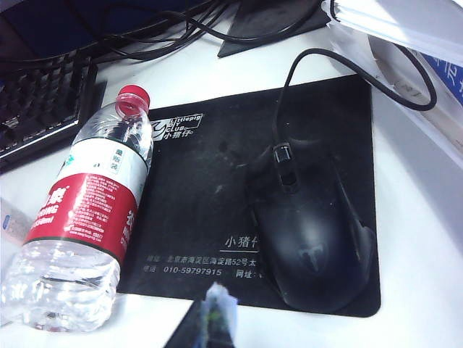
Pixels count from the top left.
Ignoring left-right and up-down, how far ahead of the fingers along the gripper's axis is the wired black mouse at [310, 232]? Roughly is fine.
7 cm
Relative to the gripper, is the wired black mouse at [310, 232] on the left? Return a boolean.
False
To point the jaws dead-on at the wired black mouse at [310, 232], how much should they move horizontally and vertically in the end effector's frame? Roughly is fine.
Right by 5 cm, then down by 3 cm
